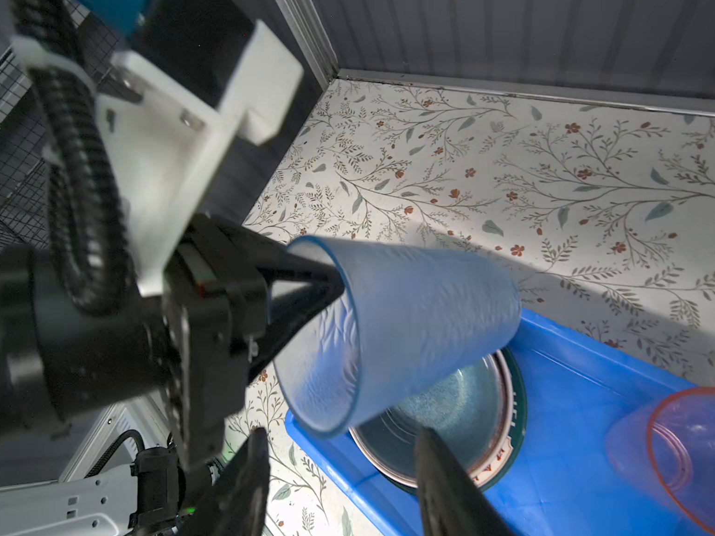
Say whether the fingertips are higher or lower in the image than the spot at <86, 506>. higher
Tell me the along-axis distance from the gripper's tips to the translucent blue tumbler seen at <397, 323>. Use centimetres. 4.9 centimetres
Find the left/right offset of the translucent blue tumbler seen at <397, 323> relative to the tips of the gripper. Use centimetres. right by 2.4 centimetres
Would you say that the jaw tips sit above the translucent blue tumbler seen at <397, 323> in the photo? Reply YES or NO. NO
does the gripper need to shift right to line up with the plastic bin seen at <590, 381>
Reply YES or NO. YES
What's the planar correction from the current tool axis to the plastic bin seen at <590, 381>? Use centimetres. right by 27.0 centimetres and down by 16.8 centimetres
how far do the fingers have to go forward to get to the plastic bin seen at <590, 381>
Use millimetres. 185 millimetres
